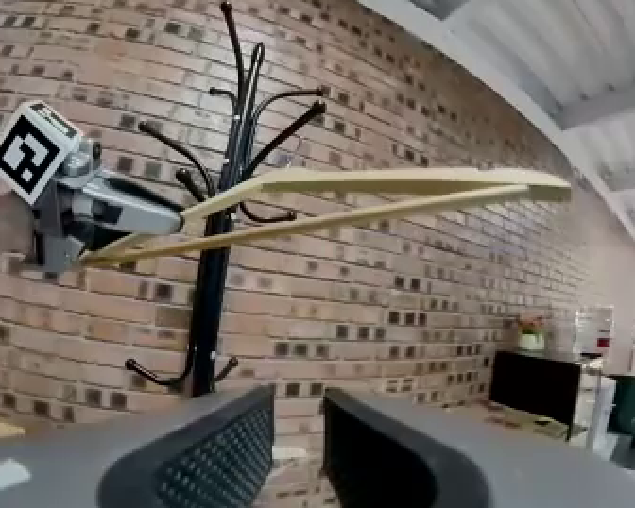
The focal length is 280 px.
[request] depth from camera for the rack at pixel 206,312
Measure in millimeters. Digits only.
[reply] 451
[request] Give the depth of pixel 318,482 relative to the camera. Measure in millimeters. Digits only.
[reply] 782
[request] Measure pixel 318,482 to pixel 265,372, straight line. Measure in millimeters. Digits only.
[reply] 438
